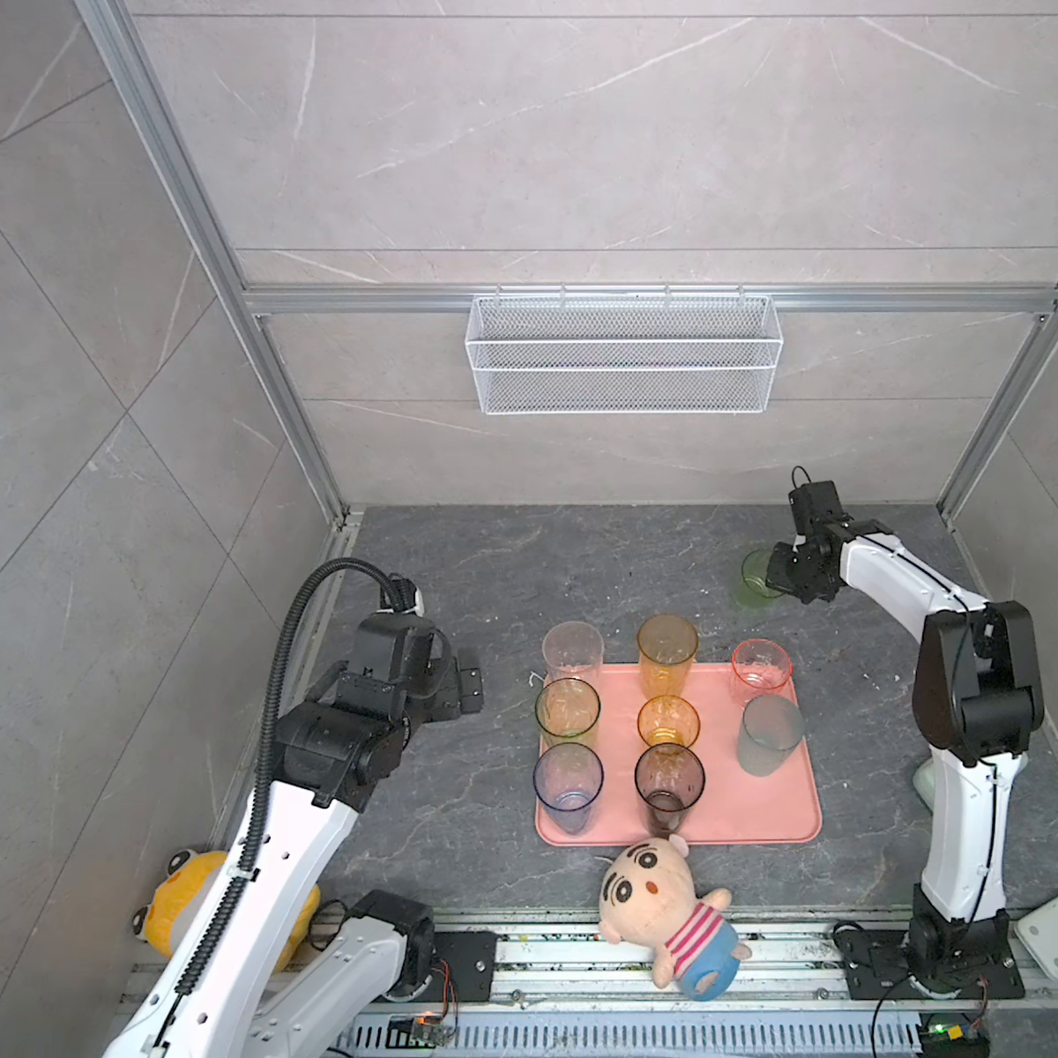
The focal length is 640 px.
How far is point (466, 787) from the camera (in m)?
0.888
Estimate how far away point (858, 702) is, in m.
0.976
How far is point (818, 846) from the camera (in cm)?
84.2
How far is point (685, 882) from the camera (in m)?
0.741
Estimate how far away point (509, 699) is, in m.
0.977
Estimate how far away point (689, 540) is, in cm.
118.7
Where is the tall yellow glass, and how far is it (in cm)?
(673, 643), 87.4 cm
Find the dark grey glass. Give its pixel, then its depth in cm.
(667, 792), 86.8 cm
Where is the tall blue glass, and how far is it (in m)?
(569, 780), 0.853 m
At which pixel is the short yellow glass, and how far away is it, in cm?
(664, 718), 91.0 cm
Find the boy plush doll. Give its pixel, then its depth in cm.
(650, 882), 72.7 cm
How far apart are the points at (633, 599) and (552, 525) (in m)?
0.230
